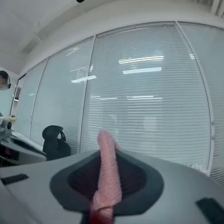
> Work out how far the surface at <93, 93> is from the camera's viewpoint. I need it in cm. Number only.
83.3
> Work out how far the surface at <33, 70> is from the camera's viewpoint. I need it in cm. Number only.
157.9
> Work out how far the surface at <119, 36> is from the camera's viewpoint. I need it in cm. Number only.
86.6
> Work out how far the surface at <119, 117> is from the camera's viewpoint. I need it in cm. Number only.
72.1
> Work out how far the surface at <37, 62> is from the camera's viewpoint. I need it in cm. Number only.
157.1
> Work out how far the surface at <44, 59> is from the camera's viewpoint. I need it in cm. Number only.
142.7
